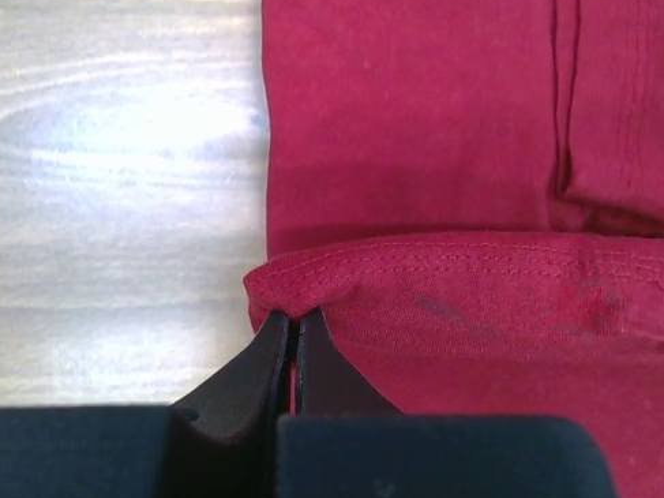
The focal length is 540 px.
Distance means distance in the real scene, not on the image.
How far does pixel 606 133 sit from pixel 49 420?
0.656ft

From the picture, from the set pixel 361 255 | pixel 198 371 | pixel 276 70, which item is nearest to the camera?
pixel 361 255

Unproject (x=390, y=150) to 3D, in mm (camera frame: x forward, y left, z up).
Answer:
(189, -21, 35)

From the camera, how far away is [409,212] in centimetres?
19.0

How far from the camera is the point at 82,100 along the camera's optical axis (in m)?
0.188

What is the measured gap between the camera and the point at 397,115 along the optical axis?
188 mm

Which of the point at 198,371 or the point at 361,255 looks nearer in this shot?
the point at 361,255

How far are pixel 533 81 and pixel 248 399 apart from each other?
0.525 feet

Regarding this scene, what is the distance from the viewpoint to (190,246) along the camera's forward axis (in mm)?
200

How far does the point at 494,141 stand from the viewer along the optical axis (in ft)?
0.626

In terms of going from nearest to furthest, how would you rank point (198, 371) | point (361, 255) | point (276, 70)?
point (361, 255) → point (276, 70) → point (198, 371)

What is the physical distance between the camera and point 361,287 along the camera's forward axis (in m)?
0.151

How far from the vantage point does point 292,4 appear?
18.1cm

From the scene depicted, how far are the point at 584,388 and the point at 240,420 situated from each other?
17.1cm

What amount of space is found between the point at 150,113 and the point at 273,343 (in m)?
0.118

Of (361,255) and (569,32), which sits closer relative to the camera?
(361,255)

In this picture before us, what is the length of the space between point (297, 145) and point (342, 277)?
2.43 inches

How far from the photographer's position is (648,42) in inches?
7.37

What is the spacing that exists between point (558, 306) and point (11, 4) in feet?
0.681

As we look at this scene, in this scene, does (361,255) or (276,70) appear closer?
(361,255)

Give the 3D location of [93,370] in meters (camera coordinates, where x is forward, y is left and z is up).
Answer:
(0.204, 0.093, -0.047)

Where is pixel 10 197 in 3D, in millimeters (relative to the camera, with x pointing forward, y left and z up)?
(191, 118, 19)

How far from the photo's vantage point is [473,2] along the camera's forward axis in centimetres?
18.6
